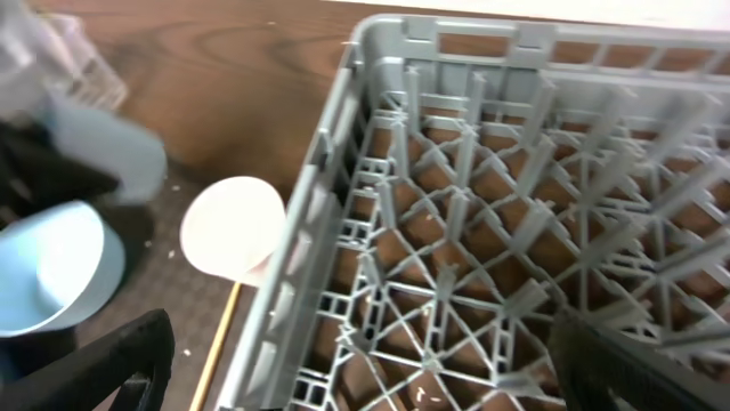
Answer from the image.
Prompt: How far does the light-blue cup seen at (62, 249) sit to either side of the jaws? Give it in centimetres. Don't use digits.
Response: Thirty centimetres left.

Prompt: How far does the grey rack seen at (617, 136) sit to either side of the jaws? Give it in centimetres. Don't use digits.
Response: Twenty-four centimetres right.

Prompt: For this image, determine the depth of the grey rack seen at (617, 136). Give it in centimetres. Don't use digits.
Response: Thirty-four centimetres.

